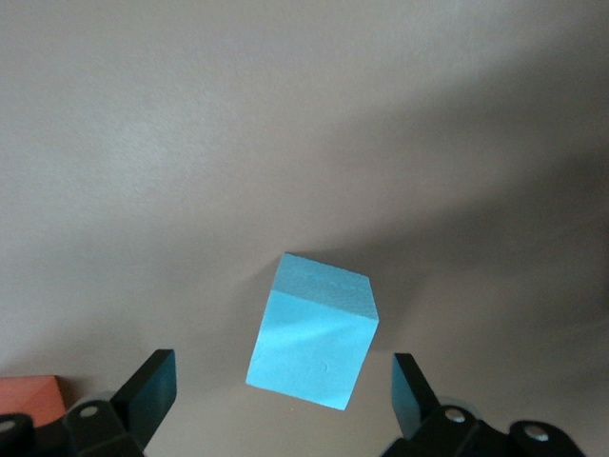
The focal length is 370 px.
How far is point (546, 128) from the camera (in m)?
0.217
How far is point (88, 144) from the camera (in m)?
0.232
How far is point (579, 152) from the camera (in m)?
0.220
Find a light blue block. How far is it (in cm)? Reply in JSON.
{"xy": [320, 321], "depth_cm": 19.3}
